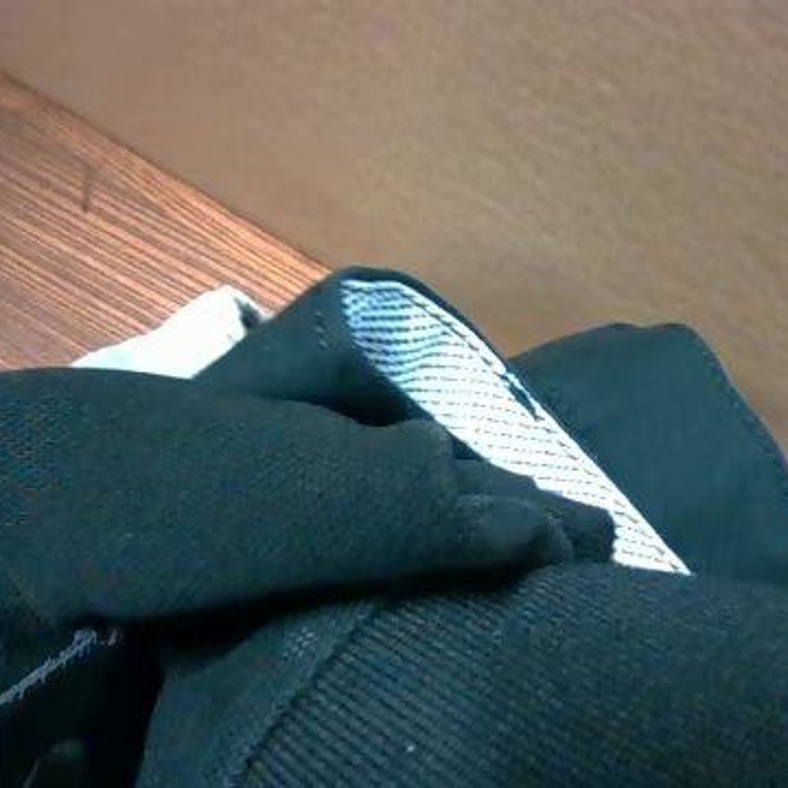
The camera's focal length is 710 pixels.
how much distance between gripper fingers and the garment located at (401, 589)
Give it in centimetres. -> 3.2 centimetres.
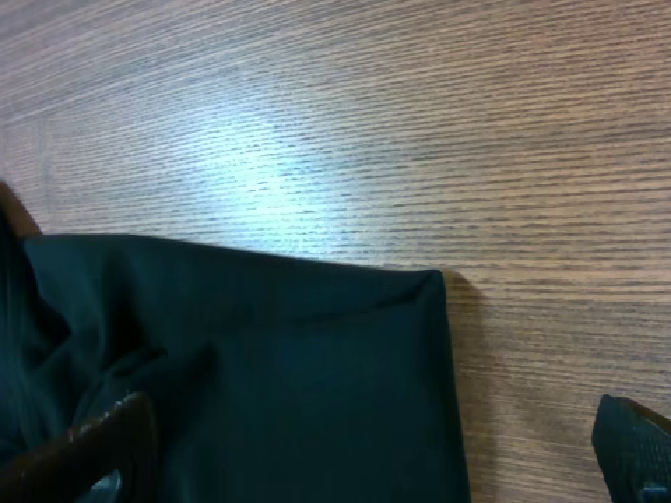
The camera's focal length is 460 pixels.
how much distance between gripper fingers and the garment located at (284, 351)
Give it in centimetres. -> 10.1 centimetres.
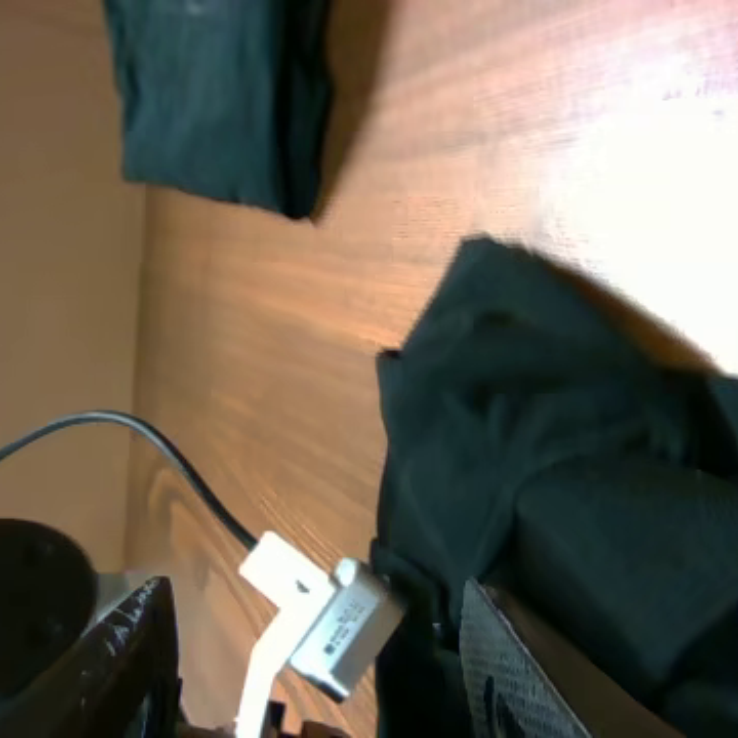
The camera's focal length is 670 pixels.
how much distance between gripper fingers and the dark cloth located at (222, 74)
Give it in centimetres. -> 35.9 centimetres.
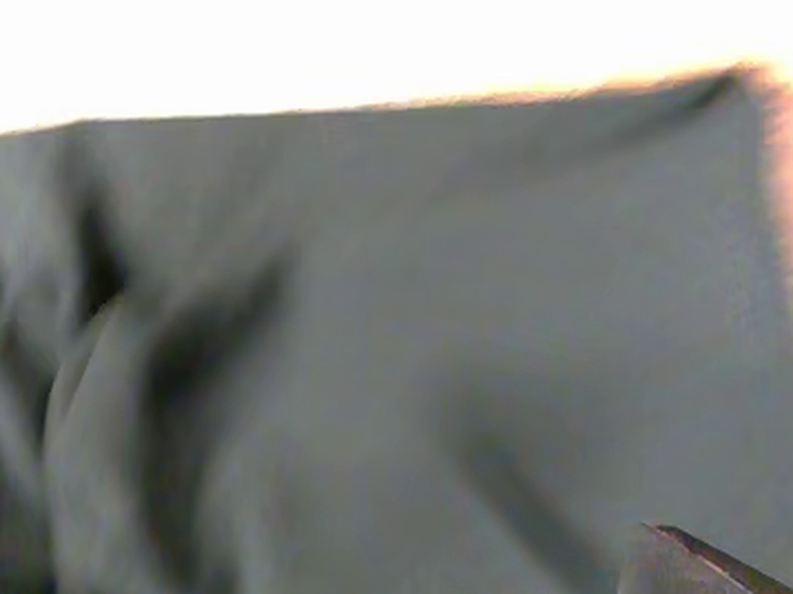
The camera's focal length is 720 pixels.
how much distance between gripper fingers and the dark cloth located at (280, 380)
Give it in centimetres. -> 8.8 centimetres.
